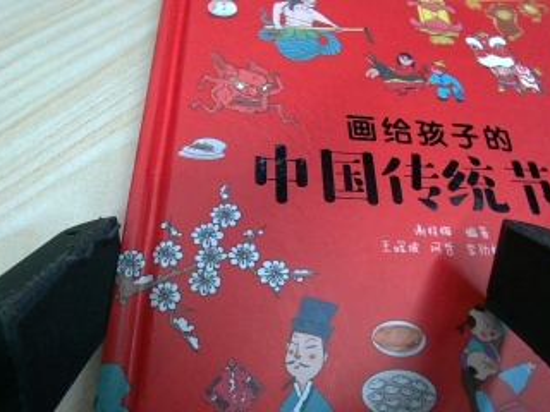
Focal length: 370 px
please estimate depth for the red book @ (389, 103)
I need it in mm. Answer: 107 mm
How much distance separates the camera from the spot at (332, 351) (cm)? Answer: 8 cm
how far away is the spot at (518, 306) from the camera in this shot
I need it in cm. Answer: 8 cm
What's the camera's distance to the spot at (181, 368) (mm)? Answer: 75 mm
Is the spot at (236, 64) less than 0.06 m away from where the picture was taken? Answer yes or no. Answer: no
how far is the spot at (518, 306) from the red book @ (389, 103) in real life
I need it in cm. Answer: 6 cm
